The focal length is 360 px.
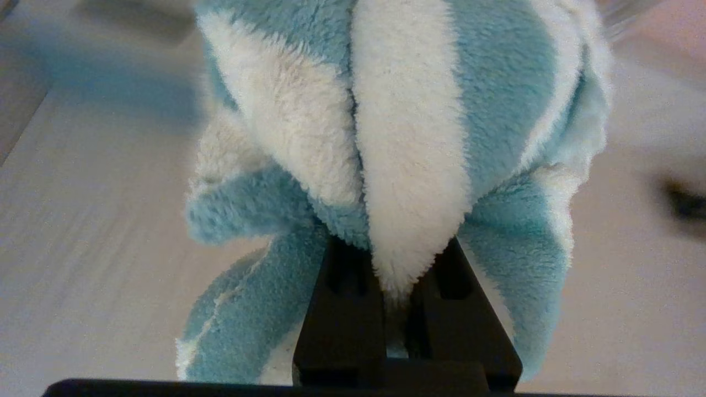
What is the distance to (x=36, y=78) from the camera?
341mm

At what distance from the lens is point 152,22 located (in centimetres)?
31.6

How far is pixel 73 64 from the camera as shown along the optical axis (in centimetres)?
31.9

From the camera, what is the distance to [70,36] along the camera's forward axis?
0.965 feet

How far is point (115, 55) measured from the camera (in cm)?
30.6

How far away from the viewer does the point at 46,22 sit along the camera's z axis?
28.9cm

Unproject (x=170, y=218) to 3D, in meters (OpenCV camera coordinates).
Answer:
(-0.186, 0.015, 0.362)

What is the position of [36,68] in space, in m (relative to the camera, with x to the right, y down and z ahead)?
(-0.293, -0.126, 0.329)

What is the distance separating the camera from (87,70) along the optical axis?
1.064ft

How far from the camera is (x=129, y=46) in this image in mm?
305

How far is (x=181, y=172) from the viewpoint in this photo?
376mm
